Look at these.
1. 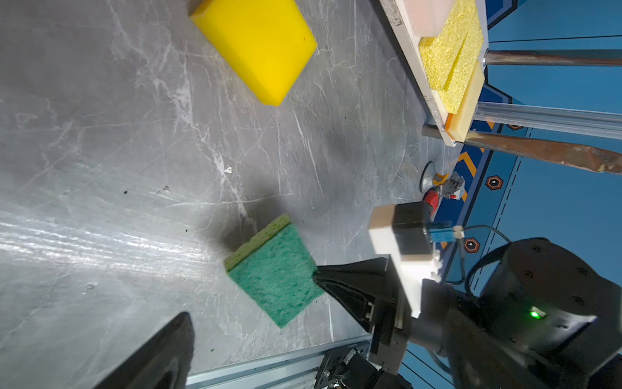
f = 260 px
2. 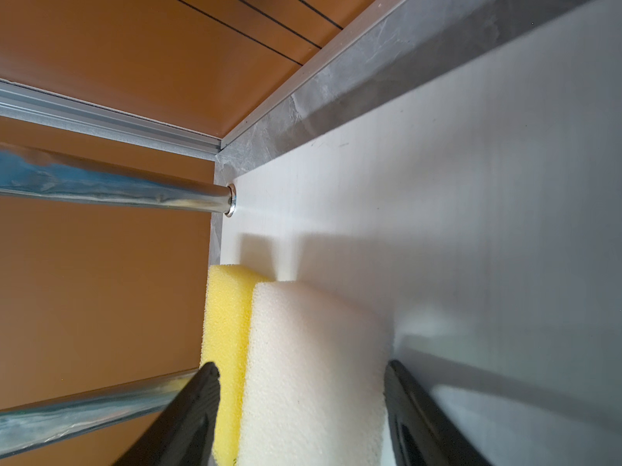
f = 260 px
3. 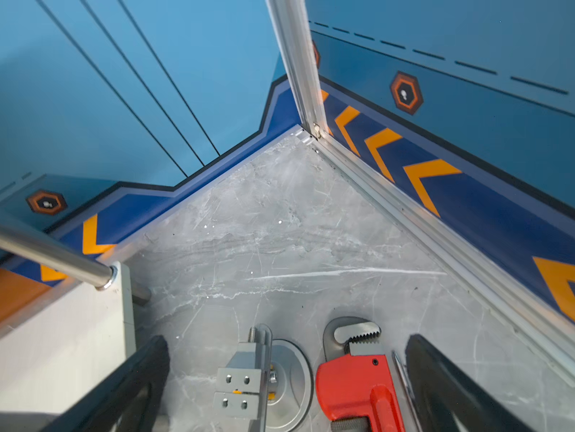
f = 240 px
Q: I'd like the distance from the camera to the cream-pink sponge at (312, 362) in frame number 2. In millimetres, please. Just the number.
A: 97
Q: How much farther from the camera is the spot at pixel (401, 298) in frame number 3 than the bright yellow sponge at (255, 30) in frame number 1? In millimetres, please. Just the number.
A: 64
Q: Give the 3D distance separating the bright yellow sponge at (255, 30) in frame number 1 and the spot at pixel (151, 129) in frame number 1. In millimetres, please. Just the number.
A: 103
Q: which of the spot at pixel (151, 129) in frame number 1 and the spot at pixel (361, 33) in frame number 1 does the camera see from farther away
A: spot at pixel (361, 33) in frame number 1
